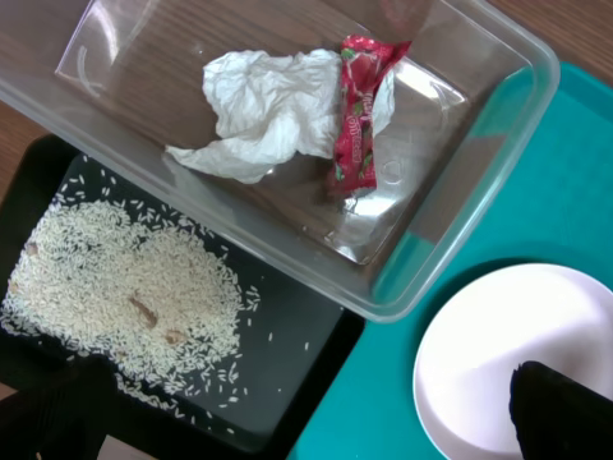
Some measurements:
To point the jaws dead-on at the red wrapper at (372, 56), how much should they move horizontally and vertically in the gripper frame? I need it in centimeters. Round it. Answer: right by 4, then up by 5
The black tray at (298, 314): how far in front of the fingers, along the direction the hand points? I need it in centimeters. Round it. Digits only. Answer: 21
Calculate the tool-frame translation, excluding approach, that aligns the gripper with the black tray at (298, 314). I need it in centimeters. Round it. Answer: left by 1, then down by 14
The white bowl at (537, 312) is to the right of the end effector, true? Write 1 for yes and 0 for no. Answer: 1
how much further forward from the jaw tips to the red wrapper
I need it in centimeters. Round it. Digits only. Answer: 25
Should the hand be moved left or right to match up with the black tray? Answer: left
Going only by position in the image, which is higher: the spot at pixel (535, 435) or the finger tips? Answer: the finger tips
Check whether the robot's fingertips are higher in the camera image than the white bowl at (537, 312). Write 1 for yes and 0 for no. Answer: 0
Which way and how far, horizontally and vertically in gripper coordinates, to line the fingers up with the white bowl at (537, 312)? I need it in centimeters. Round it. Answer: right by 18, then down by 14
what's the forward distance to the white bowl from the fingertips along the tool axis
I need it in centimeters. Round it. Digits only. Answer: 21
